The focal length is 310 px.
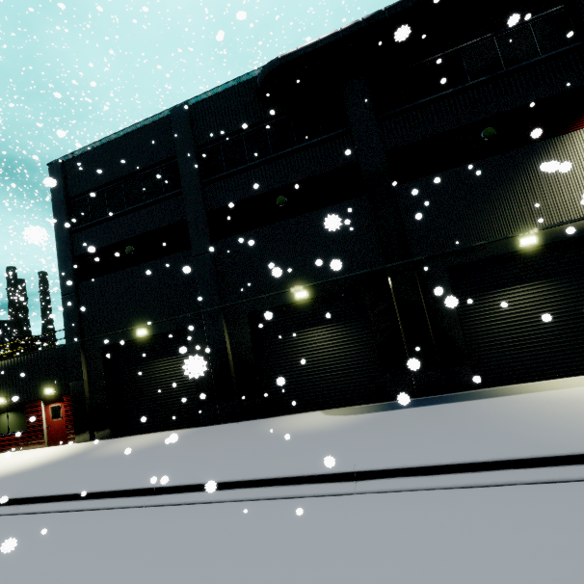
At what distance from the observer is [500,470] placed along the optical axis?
18.5 feet

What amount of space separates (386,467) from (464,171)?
1053 cm

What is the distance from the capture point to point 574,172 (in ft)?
34.5

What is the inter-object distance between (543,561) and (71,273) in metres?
19.3

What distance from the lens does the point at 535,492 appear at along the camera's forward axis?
496 centimetres

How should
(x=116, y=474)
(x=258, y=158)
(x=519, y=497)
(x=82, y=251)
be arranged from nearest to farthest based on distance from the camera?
1. (x=519, y=497)
2. (x=116, y=474)
3. (x=258, y=158)
4. (x=82, y=251)

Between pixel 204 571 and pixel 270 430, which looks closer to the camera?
pixel 204 571

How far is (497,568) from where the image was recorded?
145 inches

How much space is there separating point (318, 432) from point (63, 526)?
21.7 feet

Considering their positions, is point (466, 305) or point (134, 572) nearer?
point (134, 572)

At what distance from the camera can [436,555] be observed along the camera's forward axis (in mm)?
4032

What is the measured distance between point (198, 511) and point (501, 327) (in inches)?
432

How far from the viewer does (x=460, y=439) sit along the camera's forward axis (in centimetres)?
685

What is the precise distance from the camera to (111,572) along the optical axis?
496cm

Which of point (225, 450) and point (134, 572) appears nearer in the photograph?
point (134, 572)

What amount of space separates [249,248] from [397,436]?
9.20 meters

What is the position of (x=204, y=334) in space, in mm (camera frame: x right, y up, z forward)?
(-3915, -1940, 13703)

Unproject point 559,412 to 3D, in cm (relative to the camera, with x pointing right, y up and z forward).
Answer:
(628, -286, 726)

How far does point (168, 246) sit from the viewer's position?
14.7 m

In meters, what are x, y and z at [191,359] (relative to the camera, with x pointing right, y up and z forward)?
(-0.59, -0.40, 1.78)

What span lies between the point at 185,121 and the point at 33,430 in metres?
17.6

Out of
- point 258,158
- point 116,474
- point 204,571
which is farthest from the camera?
point 258,158

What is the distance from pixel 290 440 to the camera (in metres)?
8.99
